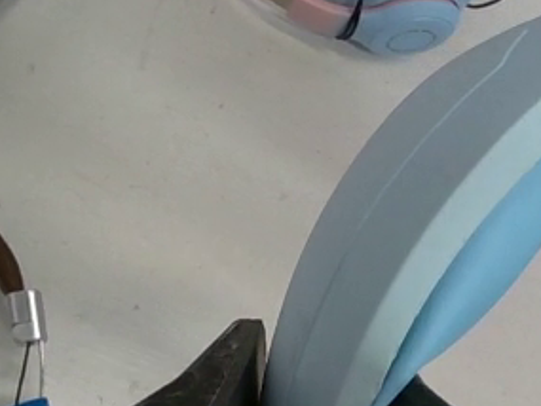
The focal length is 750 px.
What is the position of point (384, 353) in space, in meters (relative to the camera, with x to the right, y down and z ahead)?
(0.015, 0.020, 0.095)

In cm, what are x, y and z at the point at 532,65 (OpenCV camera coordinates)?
(3.5, -1.8, 9.8)

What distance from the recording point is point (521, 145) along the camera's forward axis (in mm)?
92

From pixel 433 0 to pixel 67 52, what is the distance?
0.740 feet

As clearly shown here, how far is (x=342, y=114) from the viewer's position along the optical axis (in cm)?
51.8

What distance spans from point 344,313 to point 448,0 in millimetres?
421

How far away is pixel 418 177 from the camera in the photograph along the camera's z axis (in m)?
0.098

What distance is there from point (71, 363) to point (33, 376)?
0.021 meters

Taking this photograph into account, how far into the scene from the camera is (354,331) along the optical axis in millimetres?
95

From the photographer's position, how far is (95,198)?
1.464 ft

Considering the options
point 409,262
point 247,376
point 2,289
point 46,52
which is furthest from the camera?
point 46,52

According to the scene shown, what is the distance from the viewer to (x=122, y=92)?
0.465m

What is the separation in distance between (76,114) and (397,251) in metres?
0.384

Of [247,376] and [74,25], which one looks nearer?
[247,376]

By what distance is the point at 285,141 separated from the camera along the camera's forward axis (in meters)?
0.498

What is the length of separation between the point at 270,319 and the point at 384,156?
36.9 centimetres

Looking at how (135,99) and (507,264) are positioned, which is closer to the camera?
(507,264)

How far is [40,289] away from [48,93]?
113 millimetres

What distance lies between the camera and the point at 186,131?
0.475m

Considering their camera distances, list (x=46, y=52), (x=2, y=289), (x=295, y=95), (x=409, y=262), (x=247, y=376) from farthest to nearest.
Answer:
(x=295, y=95)
(x=46, y=52)
(x=2, y=289)
(x=247, y=376)
(x=409, y=262)

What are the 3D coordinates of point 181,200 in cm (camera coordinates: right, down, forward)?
(-5.3, -0.1, 46.4)

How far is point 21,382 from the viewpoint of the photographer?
41.0 centimetres

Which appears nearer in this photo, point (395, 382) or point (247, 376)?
point (395, 382)
